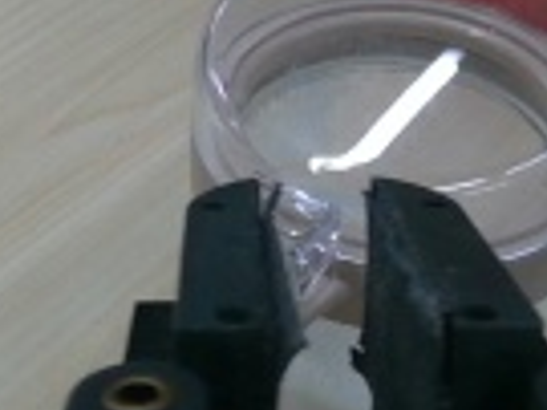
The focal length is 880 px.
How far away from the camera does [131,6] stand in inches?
14.17

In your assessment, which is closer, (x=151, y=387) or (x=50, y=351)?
(x=151, y=387)

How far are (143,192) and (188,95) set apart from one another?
0.171 feet

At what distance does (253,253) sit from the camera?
9.2 cm

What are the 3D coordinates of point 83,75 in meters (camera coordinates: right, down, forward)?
(-0.071, -0.048, 0.325)

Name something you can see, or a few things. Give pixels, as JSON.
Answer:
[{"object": "clear lid", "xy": [403, 103]}]

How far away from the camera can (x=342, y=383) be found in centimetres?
17.2

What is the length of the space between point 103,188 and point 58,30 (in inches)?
3.74

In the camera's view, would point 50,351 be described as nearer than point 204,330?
No

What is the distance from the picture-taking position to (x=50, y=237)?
10.58 inches

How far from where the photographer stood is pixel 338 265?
131 mm

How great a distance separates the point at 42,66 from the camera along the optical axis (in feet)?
1.080

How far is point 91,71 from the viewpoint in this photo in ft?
1.076

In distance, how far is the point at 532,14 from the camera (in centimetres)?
18.1

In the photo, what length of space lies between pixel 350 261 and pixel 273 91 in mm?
56

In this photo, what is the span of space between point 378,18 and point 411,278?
0.109 meters

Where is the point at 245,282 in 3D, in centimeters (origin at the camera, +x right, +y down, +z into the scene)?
(-0.3, 0.7, 8.5)
